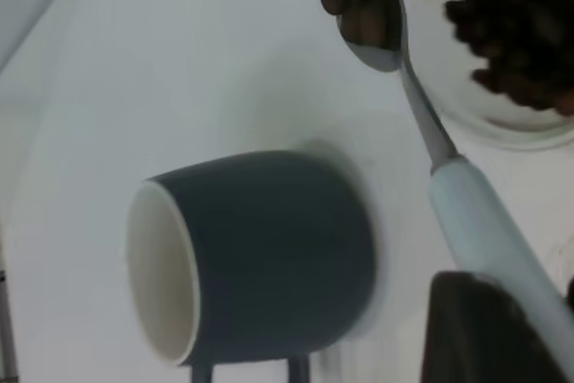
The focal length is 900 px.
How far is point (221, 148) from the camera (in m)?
0.500
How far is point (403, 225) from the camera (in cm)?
36.4
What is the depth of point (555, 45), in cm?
20.8
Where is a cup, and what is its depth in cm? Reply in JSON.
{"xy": [250, 246], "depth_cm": 35.3}
